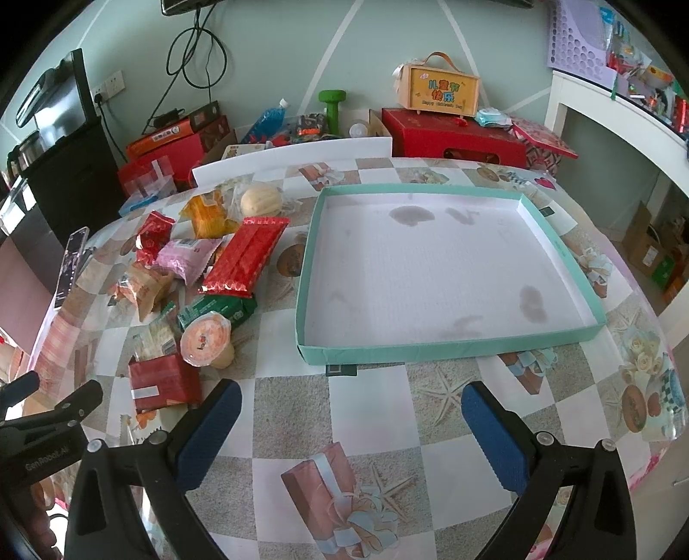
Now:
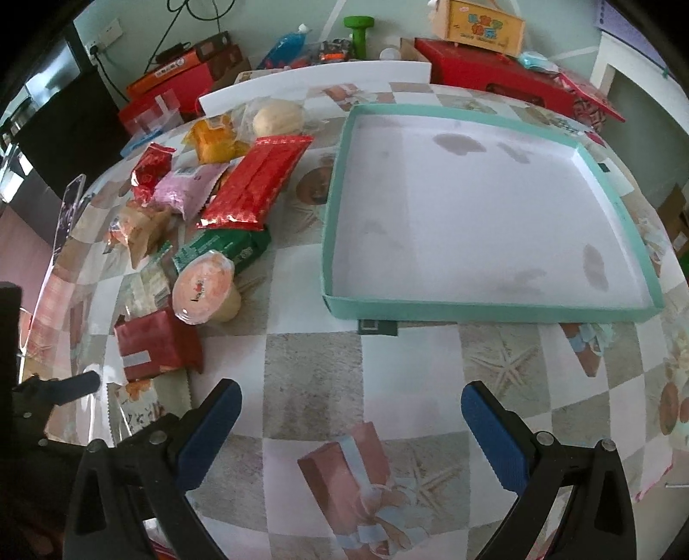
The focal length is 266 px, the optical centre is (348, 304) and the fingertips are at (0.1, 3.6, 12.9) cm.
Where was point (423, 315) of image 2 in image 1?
[377, 358]
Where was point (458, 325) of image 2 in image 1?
[405, 365]
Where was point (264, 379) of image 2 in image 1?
[253, 412]
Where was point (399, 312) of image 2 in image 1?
[358, 356]
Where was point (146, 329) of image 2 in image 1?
[157, 368]
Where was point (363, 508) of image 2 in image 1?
[337, 514]
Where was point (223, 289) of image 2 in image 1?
[223, 341]
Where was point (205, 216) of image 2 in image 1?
[205, 284]
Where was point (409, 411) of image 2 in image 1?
[369, 433]
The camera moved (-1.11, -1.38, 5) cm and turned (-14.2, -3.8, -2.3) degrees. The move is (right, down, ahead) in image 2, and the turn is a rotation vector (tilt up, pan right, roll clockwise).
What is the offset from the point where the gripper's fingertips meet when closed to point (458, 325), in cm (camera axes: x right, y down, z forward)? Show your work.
Match in image 1: (405, 365)
Lens distortion: too large to triangulate
Depth ≈ 15.9 cm
Right of the camera ≈ 7.0 cm
Down from the camera ≈ 1.4 cm
From the fingertips = (right, down, depth) − fingertips = (7.0, 1.4, 15.9) − (0.1, 3.6, 12.9) = (6.9, -2.2, 3.0) cm
Would closing now pinch that exact spot? no
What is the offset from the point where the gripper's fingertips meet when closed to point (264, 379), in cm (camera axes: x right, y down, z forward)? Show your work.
Match in image 1: (253, 412)
Lens distortion: too large to triangulate
Depth ≈ 15.6 cm
Right of the camera ≈ -5.3 cm
Down from the camera ≈ 4.7 cm
From the fingertips = (right, down, depth) − fingertips = (-5.3, 4.7, 15.6) − (0.1, 3.6, 12.9) = (-5.4, 1.1, 2.7) cm
Would closing now pinch that exact spot? no
